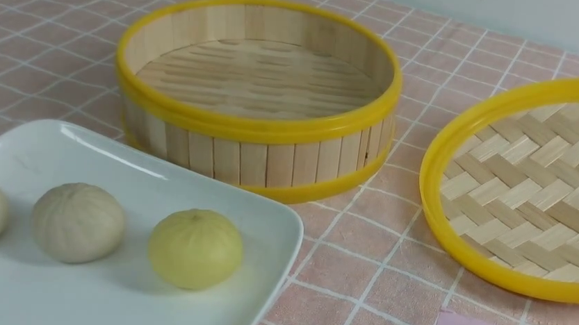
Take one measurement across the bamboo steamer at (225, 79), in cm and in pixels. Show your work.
Actual size ≈ 22.4 cm
Edge pixels: (119, 44), (394, 136)
Apparent size = sqrt((394 - 119)^2 + (136 - 44)^2) = 290 px
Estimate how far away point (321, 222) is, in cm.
45.5
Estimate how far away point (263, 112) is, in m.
0.511
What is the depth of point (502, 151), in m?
0.517
